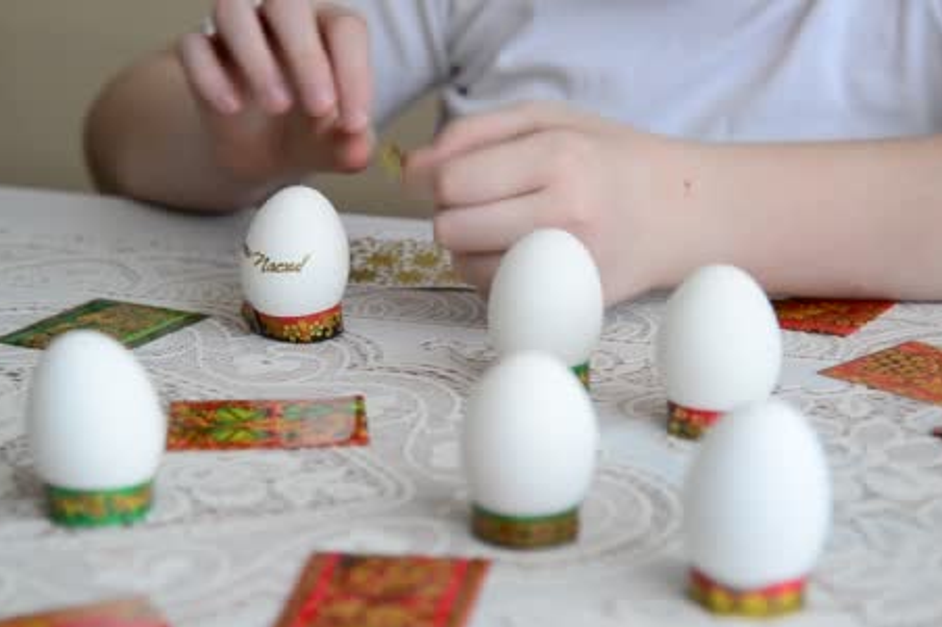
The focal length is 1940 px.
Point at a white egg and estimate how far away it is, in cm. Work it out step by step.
Location: (530, 446)
Edges: (528, 544), (530, 353)
Size in the image = sqrt((530 - 528)^2 + (544 - 353)^2) = 191 px
Actual size ≈ 6.0 cm
Depth = focal length * actual size / size in the image = 1940 * 6.0 / 191 = 60.9 cm
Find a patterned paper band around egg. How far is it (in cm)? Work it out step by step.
Location: (747, 598)
Edges: (688, 592), (803, 600)
Size in the image = sqrt((803 - 688)^2 + (600 - 592)^2) = 115 px
Actual size ≈ 3.4 cm
Depth = focal length * actual size / size in the image = 1940 * 3.4 / 115 = 57.4 cm
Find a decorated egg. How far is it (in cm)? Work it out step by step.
Location: (757, 511)
Edges: (742, 613), (770, 400)
Size in the image = sqrt((770 - 742)^2 + (613 - 400)^2) = 215 px
Actual size ≈ 6.3 cm
Depth = focal length * actual size / size in the image = 1940 * 6.3 / 215 = 56.8 cm
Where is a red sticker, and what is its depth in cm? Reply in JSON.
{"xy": [940, 378], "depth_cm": 74.7}
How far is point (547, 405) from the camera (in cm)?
60.3
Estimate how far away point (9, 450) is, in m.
0.68
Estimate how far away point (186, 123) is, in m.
1.05
